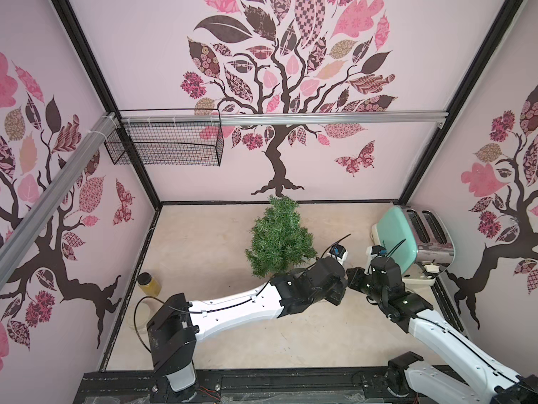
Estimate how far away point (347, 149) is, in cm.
108.6
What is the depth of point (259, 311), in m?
0.500
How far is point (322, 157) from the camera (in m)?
1.111
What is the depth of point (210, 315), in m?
0.453
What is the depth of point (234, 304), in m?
0.477
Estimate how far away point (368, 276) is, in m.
0.736
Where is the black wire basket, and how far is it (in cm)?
(205, 145), 83.9 cm
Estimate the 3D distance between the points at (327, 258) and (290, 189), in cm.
71.7
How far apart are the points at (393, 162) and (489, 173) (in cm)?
39.7
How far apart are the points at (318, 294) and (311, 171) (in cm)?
71.6
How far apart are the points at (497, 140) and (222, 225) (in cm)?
100.5
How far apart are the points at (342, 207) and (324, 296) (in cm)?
66.6
